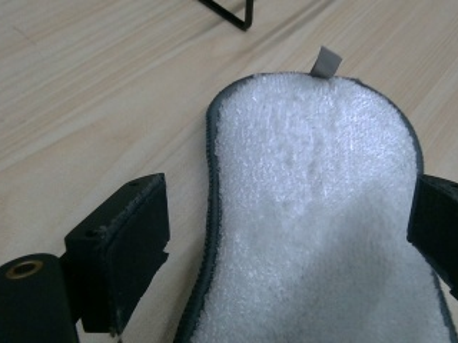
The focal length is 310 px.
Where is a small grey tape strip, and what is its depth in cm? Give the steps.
Position in the image: (325, 66)
Edges: (320, 76), (332, 52)
Size in the image = √((332 - 320)² + (76 - 52)²) = 27 px
True size ≈ 1.3 cm
Distance from the camera = focal length · true size / size in the image = 310 · 1.3 / 27 = 14.9 cm
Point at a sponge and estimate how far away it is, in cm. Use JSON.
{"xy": [315, 275], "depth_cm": 11.7}
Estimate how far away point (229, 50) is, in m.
0.172
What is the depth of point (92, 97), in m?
0.149
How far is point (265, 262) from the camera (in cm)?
11.6
